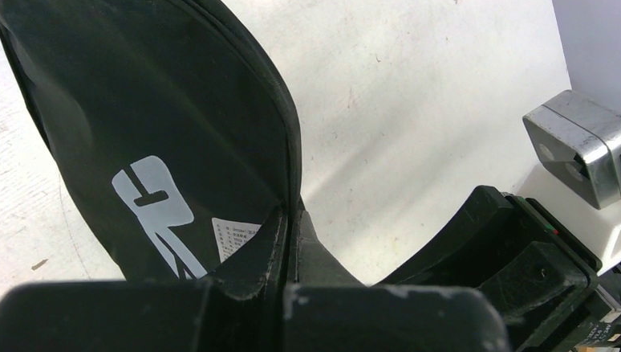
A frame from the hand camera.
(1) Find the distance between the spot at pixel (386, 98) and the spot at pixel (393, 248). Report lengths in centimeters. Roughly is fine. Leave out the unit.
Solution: 19
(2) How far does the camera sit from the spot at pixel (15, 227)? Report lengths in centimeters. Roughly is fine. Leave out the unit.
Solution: 26
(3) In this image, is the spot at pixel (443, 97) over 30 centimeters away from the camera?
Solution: yep
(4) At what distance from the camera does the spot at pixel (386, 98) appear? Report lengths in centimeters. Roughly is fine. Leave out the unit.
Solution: 41
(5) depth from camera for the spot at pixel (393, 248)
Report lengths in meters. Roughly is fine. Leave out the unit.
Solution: 0.45
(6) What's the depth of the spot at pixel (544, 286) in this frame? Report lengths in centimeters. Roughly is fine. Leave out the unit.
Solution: 16
